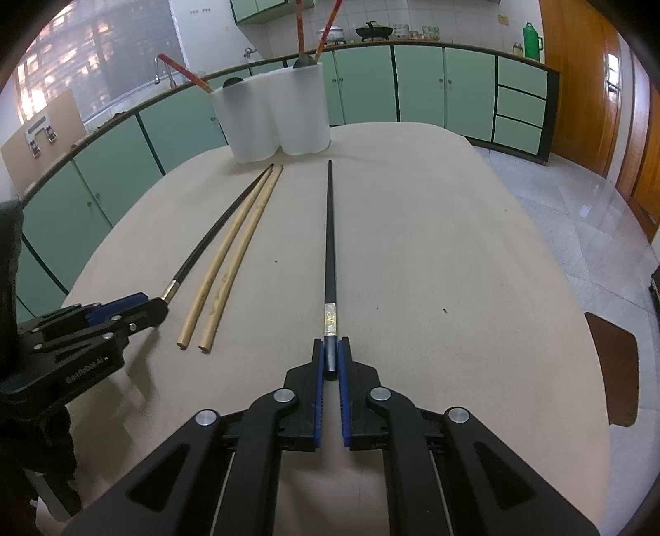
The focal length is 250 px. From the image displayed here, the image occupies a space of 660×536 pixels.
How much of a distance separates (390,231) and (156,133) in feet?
5.010

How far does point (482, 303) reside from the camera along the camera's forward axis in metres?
0.129

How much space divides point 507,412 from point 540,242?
141 millimetres

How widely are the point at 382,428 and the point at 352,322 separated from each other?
0.074 metres

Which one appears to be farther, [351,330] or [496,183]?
[496,183]

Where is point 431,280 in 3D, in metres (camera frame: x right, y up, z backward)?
(0.062, 0.000, -0.146)

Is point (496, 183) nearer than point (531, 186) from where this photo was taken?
Yes

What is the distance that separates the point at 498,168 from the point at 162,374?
5.742 feet

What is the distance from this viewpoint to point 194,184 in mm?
325

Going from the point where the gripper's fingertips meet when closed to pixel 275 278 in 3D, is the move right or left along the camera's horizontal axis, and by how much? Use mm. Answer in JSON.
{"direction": "left", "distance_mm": 38}

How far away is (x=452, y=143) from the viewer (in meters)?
0.285

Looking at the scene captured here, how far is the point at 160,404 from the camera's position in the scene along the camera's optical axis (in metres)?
0.116

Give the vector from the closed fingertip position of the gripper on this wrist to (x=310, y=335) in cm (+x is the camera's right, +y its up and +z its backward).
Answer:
(-1.2, 0.7, -0.7)

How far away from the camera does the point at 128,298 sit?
152mm

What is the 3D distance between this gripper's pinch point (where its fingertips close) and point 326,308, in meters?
0.025

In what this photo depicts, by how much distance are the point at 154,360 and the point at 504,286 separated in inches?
9.30

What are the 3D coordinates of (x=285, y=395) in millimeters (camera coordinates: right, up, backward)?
(-15, -38, -77)

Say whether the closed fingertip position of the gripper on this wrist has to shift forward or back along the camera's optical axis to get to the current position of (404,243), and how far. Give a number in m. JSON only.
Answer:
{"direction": "forward", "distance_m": 0.040}

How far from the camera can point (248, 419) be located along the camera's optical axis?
0.064 metres

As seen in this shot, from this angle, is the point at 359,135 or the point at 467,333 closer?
the point at 467,333

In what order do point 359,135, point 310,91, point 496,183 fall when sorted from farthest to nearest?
point 359,135 > point 310,91 > point 496,183

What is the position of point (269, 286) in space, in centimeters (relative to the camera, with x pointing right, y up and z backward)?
(-4.0, -0.4, -16.4)

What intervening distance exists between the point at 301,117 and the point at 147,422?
13.45 inches

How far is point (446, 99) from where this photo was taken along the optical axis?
51.41 inches

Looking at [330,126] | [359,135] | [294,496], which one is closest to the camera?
[294,496]

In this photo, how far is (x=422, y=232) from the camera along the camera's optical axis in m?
0.175

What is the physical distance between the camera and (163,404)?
0.116 metres
